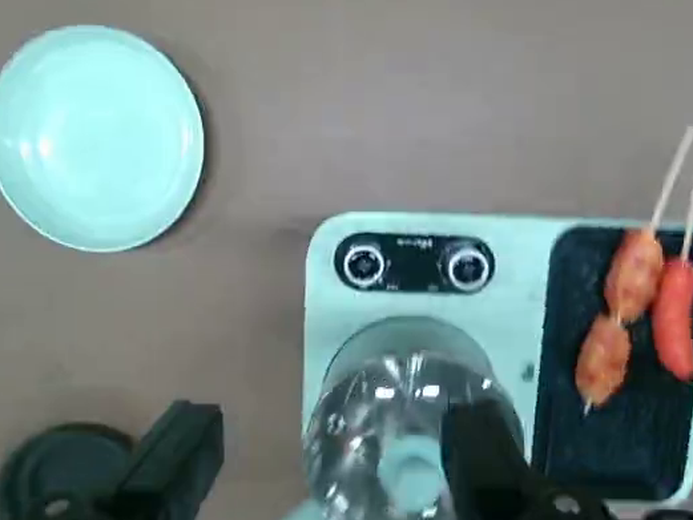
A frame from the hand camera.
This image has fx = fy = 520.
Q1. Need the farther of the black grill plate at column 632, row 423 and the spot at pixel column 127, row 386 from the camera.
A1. The spot at pixel column 127, row 386.

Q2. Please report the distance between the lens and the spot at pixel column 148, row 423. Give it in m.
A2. About 0.525 m.

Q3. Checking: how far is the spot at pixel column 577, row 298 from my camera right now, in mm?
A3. About 429 mm.

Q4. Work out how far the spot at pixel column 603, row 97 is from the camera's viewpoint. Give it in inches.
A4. About 17.5 in.

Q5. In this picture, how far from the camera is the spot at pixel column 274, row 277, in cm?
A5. About 49.3 cm.

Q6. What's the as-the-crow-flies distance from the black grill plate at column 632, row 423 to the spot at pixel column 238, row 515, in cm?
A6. About 39.2 cm.

